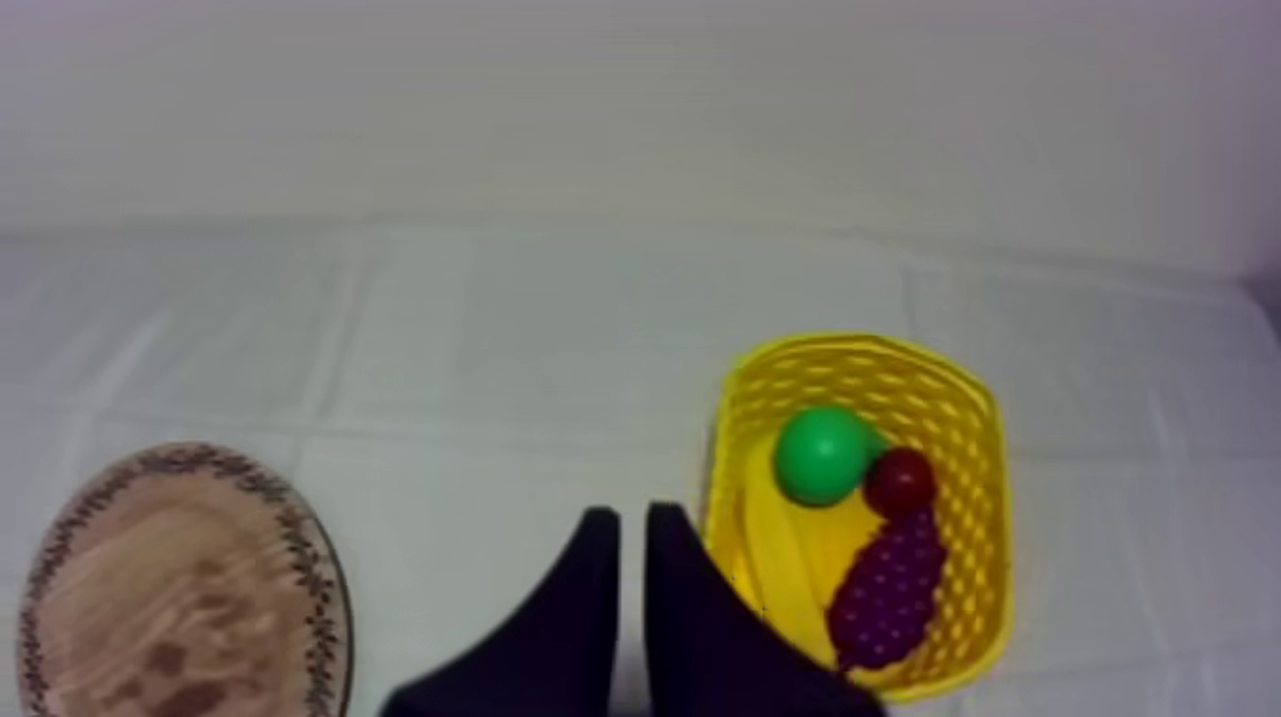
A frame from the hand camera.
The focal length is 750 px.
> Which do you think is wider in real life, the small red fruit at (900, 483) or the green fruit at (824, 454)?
the green fruit
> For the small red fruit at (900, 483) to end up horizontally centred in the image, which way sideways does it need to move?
left
